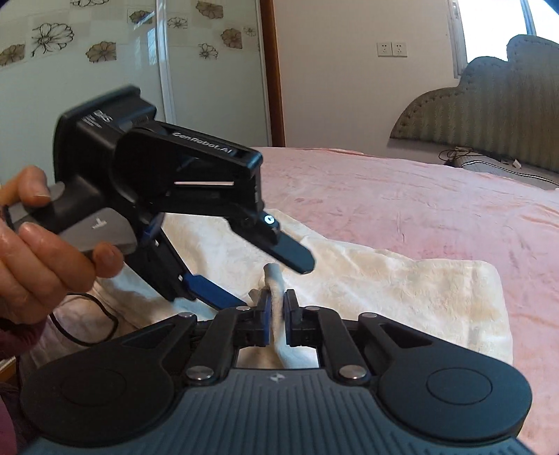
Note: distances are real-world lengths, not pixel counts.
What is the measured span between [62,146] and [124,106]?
0.168ft

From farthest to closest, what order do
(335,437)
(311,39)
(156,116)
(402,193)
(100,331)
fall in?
(311,39) > (156,116) > (402,193) > (100,331) > (335,437)

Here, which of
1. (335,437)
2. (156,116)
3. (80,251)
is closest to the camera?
(335,437)

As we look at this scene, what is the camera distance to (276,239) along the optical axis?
0.468ft

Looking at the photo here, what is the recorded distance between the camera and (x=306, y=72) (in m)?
1.406

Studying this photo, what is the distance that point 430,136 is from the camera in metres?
1.151

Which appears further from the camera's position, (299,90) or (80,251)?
(299,90)

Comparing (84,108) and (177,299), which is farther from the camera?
(177,299)

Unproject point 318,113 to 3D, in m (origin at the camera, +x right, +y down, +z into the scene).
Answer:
(0.255, -0.757, 1.497)

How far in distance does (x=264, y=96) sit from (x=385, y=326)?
1.720 m

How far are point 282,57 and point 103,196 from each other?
174.0cm

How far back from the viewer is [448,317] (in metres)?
0.184

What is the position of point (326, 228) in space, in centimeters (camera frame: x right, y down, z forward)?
(6.8, -0.9, 36.3)

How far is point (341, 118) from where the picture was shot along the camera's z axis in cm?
143.1

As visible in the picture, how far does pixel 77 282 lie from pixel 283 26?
6.076 ft

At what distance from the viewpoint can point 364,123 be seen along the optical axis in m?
1.365

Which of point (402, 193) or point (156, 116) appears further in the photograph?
point (156, 116)

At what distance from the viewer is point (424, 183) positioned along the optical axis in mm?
504

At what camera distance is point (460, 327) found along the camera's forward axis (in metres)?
0.172

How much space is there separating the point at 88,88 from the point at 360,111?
1372mm

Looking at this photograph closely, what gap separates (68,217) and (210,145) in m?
0.091

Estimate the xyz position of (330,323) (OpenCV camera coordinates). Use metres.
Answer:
(0.018, 0.030, 0.085)

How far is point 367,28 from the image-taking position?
1.079 m
